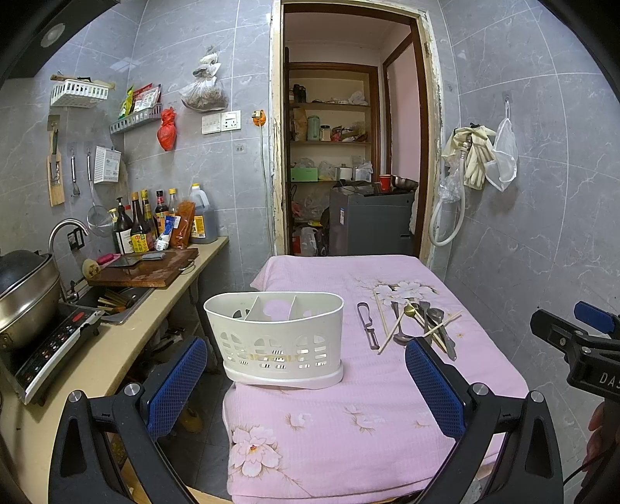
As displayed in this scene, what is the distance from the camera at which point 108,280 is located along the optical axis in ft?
1.874

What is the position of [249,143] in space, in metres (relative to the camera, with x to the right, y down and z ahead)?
(-0.229, -0.511, 0.846)

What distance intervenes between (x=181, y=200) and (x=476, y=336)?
3.740 ft

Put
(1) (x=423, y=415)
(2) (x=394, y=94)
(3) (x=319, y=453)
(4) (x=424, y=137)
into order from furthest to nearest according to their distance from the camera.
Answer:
(2) (x=394, y=94) → (4) (x=424, y=137) → (1) (x=423, y=415) → (3) (x=319, y=453)

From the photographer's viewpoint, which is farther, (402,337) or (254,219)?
(254,219)

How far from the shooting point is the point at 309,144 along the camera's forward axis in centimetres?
202.5

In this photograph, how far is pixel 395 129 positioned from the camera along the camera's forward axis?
1611 millimetres

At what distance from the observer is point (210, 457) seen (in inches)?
27.33

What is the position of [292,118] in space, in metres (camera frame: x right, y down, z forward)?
(-0.121, -1.371, 1.832)

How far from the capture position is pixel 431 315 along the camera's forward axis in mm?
461

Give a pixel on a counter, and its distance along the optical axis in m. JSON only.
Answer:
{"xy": [116, 349], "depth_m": 0.348}

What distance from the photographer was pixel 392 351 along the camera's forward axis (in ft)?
1.240

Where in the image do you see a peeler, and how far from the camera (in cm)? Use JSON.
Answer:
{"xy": [366, 320], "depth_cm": 47.2}

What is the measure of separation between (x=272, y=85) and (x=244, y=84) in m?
0.119

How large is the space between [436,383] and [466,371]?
346 millimetres

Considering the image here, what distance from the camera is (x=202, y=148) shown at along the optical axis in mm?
838

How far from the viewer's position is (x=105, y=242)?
0.751m

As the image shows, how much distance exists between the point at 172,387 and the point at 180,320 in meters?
1.100

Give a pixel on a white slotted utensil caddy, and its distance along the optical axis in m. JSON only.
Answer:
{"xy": [277, 337], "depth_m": 0.285}

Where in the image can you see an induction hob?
[54, 345]

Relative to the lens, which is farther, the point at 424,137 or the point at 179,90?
the point at 424,137
